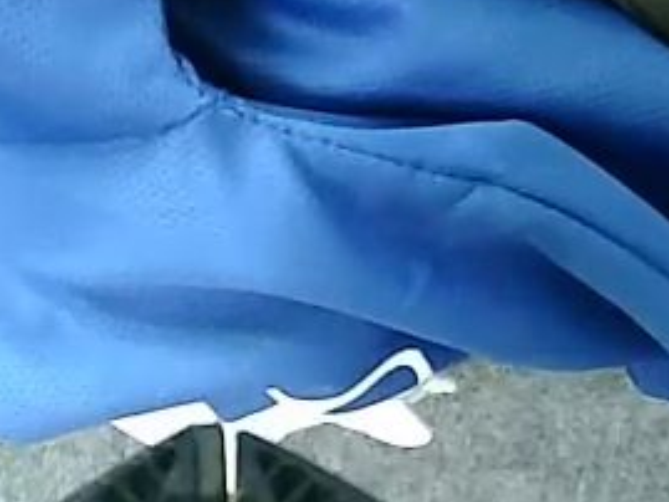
Question: Which of point (503,167) or the white tag at (319,406) is the shorter distance from the camera?
Answer: Point (503,167)

Question: what depth is point (279,60) at
No need to be exact.
Answer: 17 cm

Question: What's the distance from my viewpoint to the blue shirt at (73,145)? No need to be exact.
Answer: 16 cm

Question: What's the depth to point (394,336)? No need to be exact.
Answer: 18 cm

Question: Distance from camera: which is greater, point (583,356) or point (128,53)?
Answer: Point (583,356)

Question: What's the distance to point (26,175) from the camera position? No need to be exact.
Answer: 17 cm

